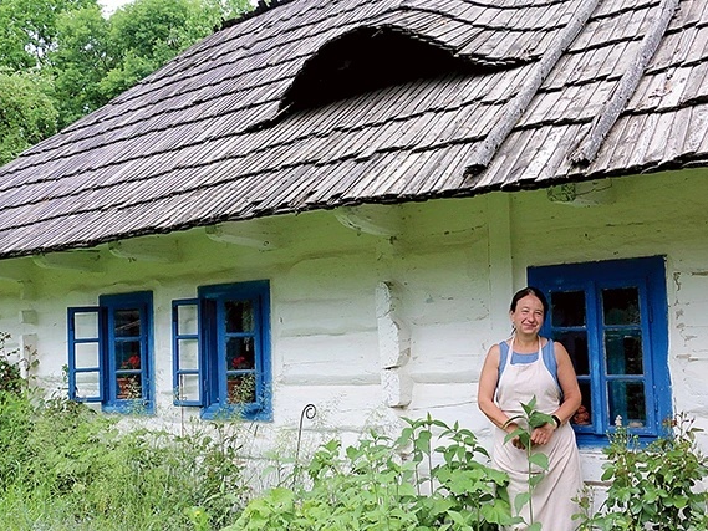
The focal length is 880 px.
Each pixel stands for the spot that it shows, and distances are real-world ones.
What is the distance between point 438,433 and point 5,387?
477 centimetres

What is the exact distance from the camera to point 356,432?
5535mm

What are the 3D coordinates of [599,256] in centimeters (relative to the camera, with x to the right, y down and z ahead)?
(127, -5, 454)

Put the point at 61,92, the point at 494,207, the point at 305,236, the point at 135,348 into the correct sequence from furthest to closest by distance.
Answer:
the point at 61,92 → the point at 135,348 → the point at 305,236 → the point at 494,207

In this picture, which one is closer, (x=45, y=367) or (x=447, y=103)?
(x=447, y=103)

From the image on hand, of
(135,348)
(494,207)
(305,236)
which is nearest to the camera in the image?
(494,207)

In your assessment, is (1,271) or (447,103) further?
(1,271)

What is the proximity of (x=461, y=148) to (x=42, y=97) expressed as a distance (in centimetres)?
1427

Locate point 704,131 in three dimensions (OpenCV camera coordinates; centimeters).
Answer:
(145, -55, 361)

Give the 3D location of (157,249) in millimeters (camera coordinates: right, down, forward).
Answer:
(-1488, -122, 6634)

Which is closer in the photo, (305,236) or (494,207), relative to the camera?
(494,207)

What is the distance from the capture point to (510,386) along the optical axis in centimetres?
443

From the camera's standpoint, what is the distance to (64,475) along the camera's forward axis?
605cm

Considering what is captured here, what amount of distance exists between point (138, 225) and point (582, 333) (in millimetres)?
2854

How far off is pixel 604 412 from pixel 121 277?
4368 millimetres

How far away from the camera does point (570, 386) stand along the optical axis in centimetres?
438

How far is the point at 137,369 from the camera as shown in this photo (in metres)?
7.22

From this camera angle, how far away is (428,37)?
5.40 meters

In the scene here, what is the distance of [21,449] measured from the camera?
676cm

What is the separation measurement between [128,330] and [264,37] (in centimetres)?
320

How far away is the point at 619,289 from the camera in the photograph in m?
4.51

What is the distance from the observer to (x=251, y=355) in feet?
20.8

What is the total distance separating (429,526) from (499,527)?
0.47 meters
